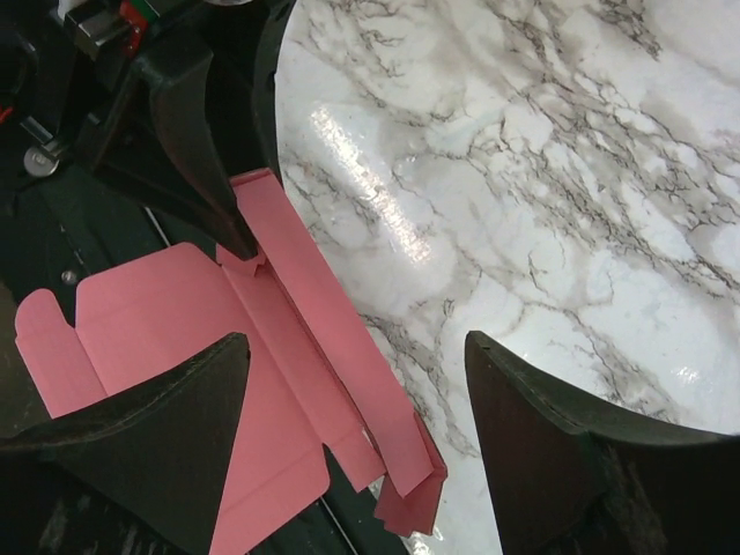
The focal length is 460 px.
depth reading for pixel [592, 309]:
0.339 meters
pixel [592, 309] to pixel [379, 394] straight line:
0.226 meters
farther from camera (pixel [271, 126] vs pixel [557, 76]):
Pixel [557, 76]
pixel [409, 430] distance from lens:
0.184 meters
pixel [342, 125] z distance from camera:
0.367 meters
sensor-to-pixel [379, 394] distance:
0.183 meters
